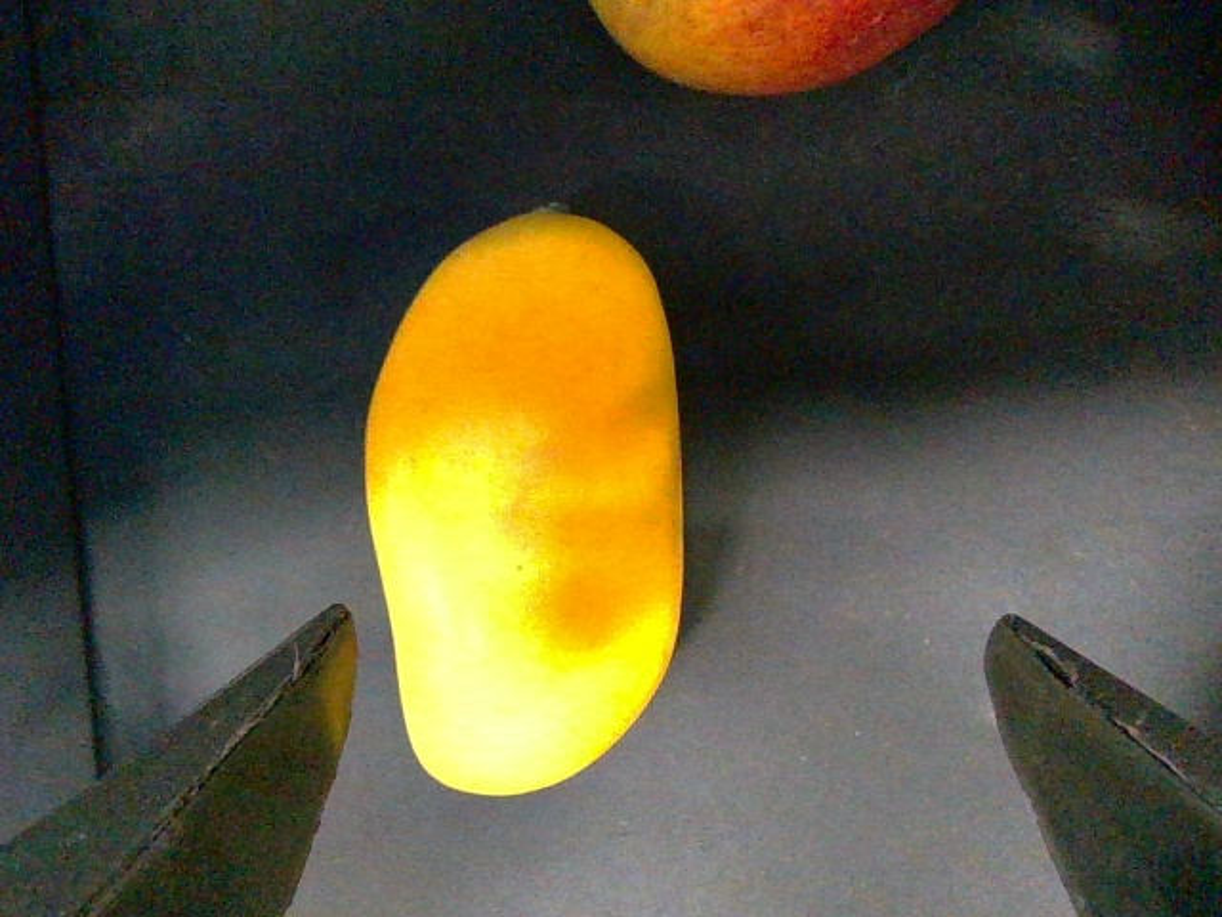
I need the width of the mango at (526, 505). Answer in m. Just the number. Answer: 0.057
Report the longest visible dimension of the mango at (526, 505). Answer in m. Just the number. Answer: 0.109
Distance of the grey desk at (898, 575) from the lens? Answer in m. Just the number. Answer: 0.162
